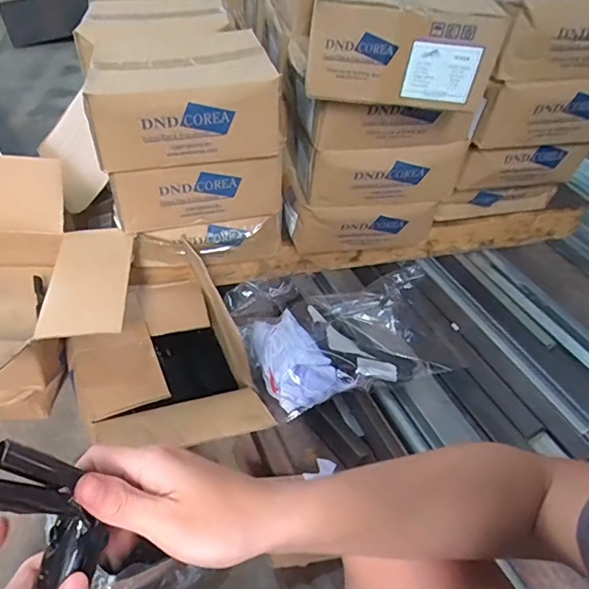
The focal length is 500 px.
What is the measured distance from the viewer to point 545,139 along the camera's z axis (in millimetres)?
1060

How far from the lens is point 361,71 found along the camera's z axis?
77.5 centimetres

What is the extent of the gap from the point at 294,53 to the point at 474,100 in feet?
1.148

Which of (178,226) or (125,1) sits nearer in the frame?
(178,226)

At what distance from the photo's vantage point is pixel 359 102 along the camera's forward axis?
836mm

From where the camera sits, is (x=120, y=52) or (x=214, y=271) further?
(x=214, y=271)

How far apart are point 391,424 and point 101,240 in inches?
25.38

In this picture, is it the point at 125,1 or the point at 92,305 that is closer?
the point at 92,305

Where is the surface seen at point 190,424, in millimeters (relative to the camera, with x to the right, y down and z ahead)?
(-158, 196, 751)

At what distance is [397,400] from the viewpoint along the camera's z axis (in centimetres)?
99.0

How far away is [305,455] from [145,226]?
0.525 m

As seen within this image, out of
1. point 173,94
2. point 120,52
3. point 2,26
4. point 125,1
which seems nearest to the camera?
point 173,94

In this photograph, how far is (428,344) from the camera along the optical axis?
1028 mm

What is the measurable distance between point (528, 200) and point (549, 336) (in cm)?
33.7

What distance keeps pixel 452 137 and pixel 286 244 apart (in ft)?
1.271

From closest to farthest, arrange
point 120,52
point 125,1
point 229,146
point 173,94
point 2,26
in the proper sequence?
point 173,94 → point 229,146 → point 120,52 → point 125,1 → point 2,26

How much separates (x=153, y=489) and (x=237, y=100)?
640 millimetres

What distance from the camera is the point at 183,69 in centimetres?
82.2

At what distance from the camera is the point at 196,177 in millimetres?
879

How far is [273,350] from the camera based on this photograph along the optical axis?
0.955m

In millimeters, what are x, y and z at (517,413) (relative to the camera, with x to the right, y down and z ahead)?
(432, 234, 1035)

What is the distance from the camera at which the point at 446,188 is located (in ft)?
3.646

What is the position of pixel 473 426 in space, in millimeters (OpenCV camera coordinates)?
(338, 253, 1000)
